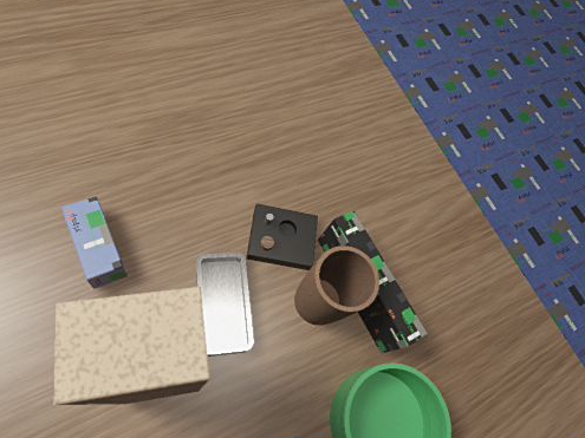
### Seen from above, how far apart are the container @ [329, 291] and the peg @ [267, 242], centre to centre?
8 centimetres.

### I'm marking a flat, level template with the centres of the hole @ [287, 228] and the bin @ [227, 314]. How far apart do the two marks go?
10 centimetres.

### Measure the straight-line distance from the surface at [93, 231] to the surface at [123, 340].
23 centimetres.

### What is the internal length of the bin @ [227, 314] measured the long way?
8 centimetres.

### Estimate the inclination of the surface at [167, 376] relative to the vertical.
90°.

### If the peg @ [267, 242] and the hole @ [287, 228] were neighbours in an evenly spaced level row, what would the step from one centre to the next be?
3 centimetres.

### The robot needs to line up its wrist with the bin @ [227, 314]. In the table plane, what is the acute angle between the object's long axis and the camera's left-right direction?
82°.

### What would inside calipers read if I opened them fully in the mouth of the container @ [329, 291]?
5 centimetres.

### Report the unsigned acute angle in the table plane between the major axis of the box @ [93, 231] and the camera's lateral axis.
63°.

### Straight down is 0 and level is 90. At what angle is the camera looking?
26°.

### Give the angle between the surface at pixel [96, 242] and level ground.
0°.

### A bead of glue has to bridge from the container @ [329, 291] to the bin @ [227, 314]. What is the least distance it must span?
5 centimetres.

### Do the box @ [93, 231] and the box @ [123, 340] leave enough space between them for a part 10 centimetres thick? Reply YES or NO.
NO.

